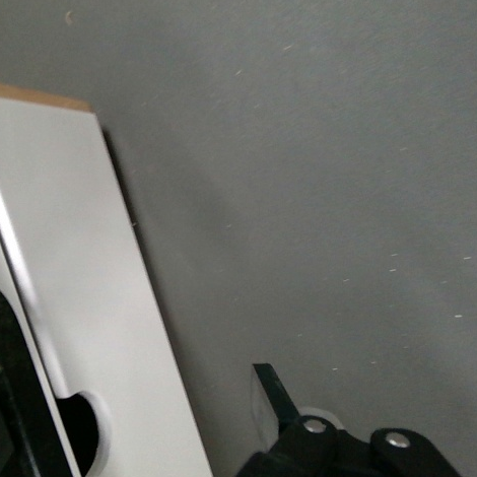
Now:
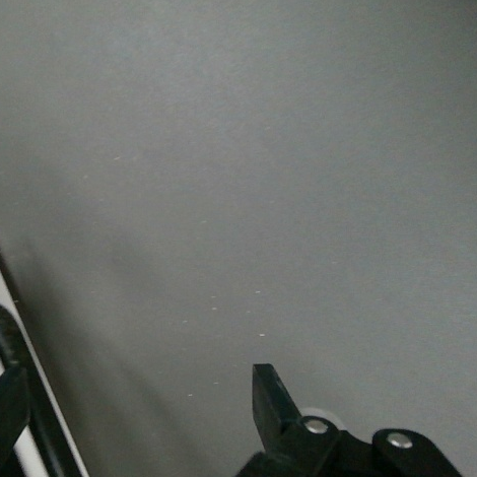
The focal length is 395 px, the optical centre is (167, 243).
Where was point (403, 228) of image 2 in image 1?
out of view
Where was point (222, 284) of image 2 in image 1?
[413, 240]
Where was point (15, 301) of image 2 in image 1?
[133, 225]
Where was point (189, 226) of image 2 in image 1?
[378, 154]
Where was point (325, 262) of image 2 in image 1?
out of view
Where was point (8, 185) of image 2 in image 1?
[136, 79]
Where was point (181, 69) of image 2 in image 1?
out of view
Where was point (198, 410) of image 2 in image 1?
[342, 389]
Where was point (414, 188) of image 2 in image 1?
out of view
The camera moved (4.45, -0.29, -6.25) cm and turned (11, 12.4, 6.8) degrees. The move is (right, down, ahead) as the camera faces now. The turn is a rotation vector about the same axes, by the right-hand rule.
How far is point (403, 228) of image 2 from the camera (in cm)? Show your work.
In image 1: out of view, so can't triangulate
Depth by eye ~ 27.1 cm
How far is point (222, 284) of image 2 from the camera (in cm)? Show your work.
In image 1: (413, 240)
Lens distortion: small
Without the rotation = (413, 240) rotated by (-11, -12.4, -6.8) degrees = (311, 291)
Disparity in x = 311 - 222 = 89 px
Pixels from centre = 311 - 167 = 144 px
Depth = (focal length * move right - pixels from centre * move ahead) / disparity = (395 * 4.45 - 144 * (-6.25)) / 89 = (1757.75 - (-900)) / 89 = 2657.75 / 89 = 29.9 cm
